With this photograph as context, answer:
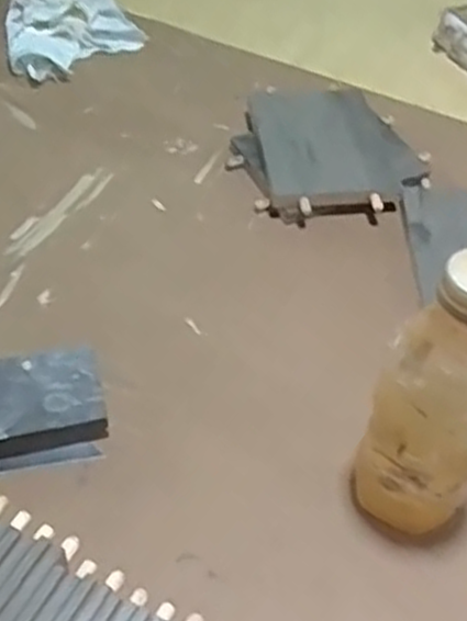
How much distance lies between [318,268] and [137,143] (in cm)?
23.2

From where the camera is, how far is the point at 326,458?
0.599m

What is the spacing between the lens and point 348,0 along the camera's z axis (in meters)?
1.011

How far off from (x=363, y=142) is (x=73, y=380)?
367 mm

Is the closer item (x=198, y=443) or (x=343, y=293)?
(x=198, y=443)

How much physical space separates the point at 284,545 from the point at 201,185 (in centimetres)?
35.2

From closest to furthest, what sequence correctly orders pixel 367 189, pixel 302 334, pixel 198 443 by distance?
1. pixel 198 443
2. pixel 302 334
3. pixel 367 189

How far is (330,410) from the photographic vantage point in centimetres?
62.3

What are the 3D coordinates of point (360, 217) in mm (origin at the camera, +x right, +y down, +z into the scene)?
(115, -85, 764)

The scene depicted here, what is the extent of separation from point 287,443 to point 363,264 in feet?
0.612

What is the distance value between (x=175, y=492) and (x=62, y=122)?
16.53 inches

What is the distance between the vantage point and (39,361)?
61.5 centimetres

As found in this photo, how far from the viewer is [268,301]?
0.691m

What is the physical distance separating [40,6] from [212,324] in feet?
1.537

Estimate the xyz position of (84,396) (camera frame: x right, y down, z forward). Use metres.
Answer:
(-0.107, 0.061, 0.599)

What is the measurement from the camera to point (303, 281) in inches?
27.75

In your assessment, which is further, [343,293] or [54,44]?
[54,44]

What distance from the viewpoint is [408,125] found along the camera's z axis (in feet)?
2.811

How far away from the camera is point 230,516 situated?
569 millimetres

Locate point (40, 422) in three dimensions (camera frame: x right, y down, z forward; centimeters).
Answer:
(-13.5, 7.8, 58.4)

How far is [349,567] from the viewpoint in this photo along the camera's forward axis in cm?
55.3

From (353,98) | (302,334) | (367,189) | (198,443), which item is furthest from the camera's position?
(353,98)

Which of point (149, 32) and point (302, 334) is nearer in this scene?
point (302, 334)
